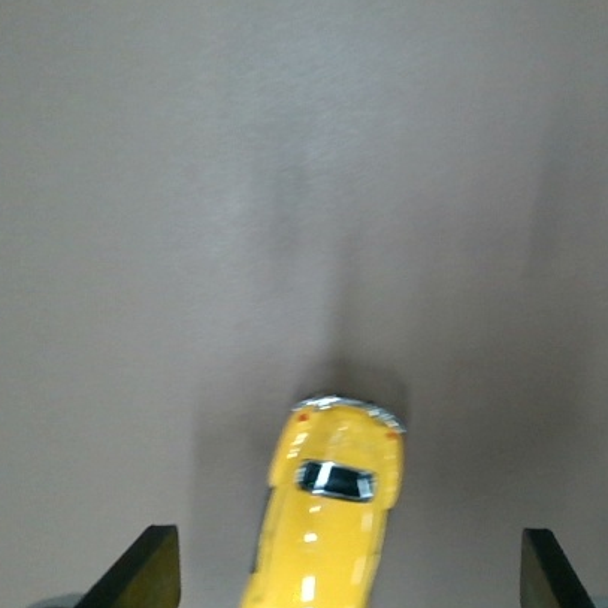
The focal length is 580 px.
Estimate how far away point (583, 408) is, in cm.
22.3
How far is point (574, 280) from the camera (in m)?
0.22
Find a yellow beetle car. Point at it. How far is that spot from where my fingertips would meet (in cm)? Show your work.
Where the fingertips would meet: at (352, 542), depth ≈ 16.4 cm
Yellow beetle car: at (335, 474), depth ≈ 19.8 cm
Forward = object depth - fingertip depth = 19.8 - 16.4 = 3.4 cm
Right of the fingertips ≈ -0.8 cm
Down from the fingertips ≈ -1.1 cm
Straight-line distance = √(forward² + right² + down²) = √(3.4² + (-0.8)² + (-1.1)²) = 3.7 cm
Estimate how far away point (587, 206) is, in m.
0.21
